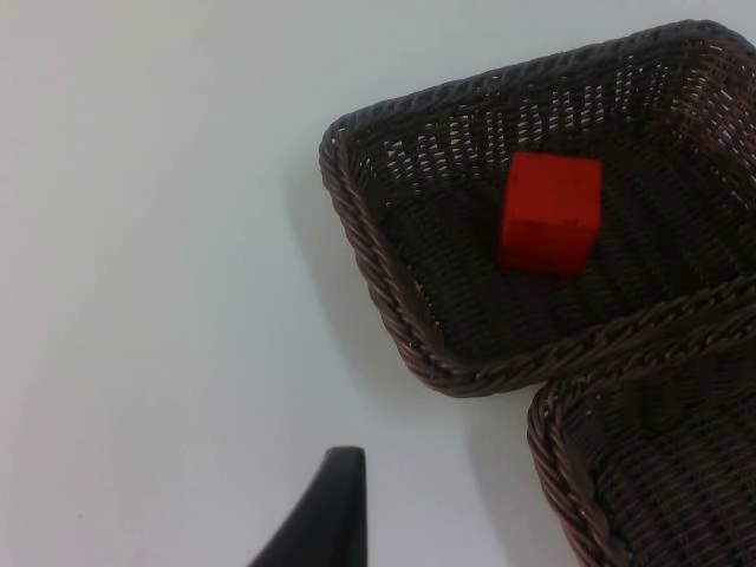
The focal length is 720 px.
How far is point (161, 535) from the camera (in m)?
0.37
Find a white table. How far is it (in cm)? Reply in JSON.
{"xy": [154, 236], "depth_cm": 46.5}
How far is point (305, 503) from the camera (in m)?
0.10
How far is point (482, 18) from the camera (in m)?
0.57
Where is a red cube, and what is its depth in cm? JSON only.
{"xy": [551, 213], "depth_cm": 39.5}
